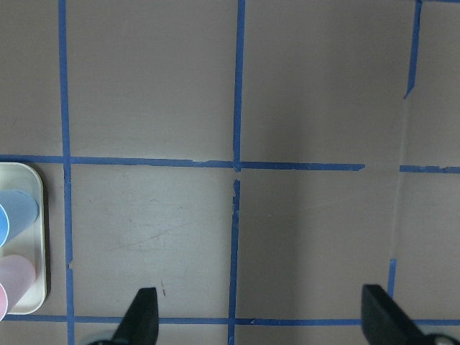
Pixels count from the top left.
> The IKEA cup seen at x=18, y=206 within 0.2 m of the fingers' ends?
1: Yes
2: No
2
